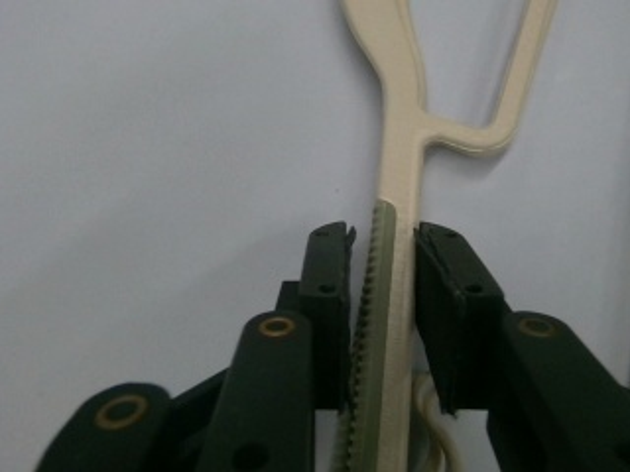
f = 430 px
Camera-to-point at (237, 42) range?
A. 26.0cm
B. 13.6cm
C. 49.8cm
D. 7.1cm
B. 13.6cm
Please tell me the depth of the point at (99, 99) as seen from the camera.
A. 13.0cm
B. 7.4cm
A. 13.0cm
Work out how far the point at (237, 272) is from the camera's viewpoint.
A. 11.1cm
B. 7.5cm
A. 11.1cm
